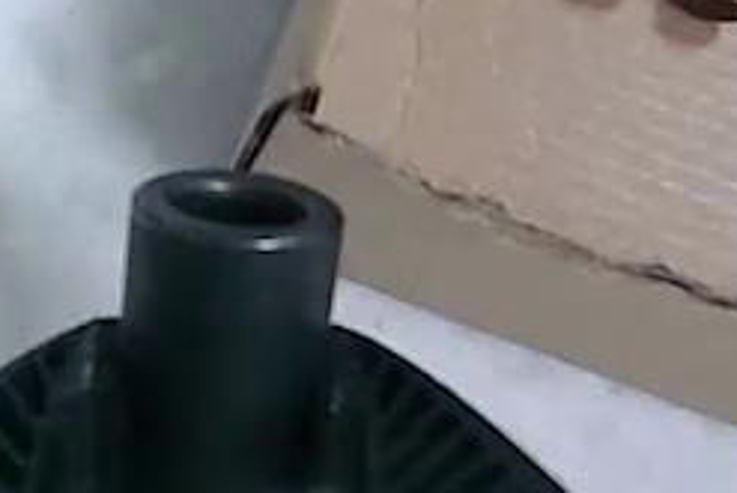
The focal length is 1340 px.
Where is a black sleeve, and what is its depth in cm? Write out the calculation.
Location: (222, 473)
Endpoints: (96, 380), (328, 396)
Span in pixels = √((328 − 96)² + (396 − 380)²) = 233 px
Real span ≈ 2.2 cm
Depth = focal length × real span ÷ span in pixels = 1340 × 2.2 ÷ 233 = 12.7 cm
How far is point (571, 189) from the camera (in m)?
0.189
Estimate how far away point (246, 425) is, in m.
0.121
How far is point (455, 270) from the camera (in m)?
0.159
